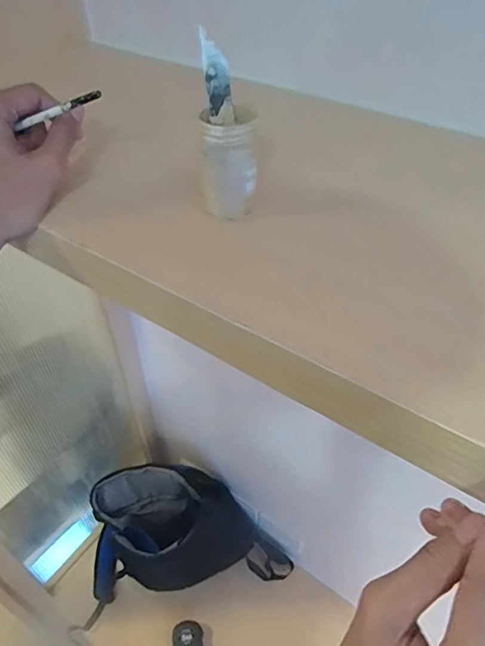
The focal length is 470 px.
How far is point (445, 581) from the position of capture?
0.202 meters

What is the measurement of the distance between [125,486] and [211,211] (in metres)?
0.882

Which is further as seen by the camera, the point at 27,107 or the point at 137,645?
the point at 137,645

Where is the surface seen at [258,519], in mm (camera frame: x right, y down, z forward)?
(37, 463, 1115)

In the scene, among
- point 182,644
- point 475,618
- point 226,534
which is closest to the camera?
point 475,618

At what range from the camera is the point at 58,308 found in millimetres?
1077

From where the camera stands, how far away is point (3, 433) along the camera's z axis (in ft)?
4.181

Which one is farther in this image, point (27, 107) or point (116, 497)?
point (116, 497)

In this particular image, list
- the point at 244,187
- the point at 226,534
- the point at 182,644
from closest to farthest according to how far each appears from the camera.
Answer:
the point at 244,187
the point at 182,644
the point at 226,534

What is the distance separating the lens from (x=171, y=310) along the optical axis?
29.5 cm

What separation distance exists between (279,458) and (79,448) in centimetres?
50.9

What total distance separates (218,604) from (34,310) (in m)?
0.776

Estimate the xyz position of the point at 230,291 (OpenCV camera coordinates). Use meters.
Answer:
(-0.007, -0.019, 0.285)

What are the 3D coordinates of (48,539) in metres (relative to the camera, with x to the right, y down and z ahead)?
(-0.495, 0.553, 1.211)

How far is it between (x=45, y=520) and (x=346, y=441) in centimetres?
78.1

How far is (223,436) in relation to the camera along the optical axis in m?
1.120

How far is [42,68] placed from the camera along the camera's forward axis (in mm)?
592

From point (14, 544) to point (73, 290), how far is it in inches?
25.89

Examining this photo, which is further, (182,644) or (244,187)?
(182,644)

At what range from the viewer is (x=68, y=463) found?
3.958 feet

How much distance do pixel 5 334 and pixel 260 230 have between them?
0.928m

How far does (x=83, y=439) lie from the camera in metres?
1.199

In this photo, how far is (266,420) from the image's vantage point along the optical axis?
1099 millimetres
